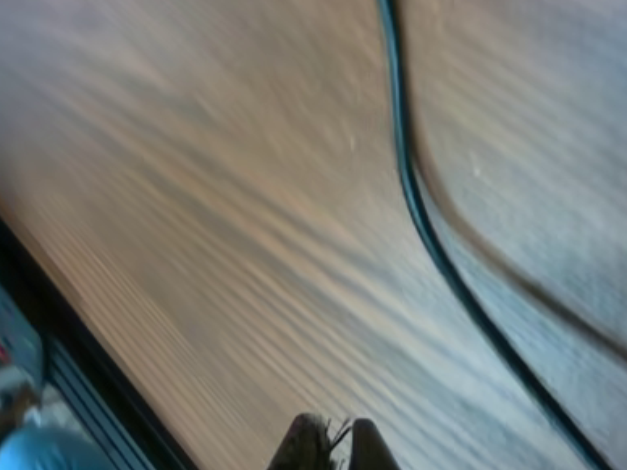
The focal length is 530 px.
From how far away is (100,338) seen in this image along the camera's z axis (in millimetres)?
353

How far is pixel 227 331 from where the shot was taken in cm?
24.9

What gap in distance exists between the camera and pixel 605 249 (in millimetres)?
124

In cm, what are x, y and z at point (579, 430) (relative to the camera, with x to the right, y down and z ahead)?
(7.5, 5.5, 14.1)

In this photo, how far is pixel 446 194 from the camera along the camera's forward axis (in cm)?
14.9

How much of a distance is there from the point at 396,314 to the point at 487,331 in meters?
0.032

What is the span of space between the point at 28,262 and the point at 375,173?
1.043 ft

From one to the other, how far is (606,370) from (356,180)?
0.091 meters

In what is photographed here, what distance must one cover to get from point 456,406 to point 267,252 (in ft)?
0.303

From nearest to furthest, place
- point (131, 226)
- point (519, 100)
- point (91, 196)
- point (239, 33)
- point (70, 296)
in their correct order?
point (519, 100)
point (239, 33)
point (131, 226)
point (91, 196)
point (70, 296)

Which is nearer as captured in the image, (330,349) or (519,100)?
(519,100)

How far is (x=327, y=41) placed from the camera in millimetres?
162

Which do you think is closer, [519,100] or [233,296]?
[519,100]

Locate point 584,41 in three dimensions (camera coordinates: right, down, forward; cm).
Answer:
(6.1, -4.4, 11.5)

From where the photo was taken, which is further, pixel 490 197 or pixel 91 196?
pixel 91 196

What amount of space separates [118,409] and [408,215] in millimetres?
259

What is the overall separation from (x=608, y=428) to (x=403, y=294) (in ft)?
0.229

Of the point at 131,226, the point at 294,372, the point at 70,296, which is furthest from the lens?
the point at 70,296

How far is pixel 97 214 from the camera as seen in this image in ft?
0.993

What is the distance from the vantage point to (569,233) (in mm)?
128

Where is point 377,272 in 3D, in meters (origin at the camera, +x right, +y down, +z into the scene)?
(0.022, 0.013, 0.175)

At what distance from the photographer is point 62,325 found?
14.39 inches

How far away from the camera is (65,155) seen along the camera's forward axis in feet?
1.012
